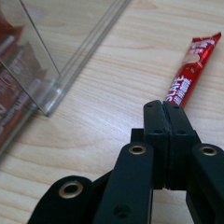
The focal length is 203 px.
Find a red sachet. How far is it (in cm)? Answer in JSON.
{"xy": [189, 70], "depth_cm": 15.7}
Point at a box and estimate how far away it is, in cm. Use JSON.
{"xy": [42, 79], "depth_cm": 13.7}
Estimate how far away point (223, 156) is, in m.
0.071
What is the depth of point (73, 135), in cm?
14.1
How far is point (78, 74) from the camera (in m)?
0.171
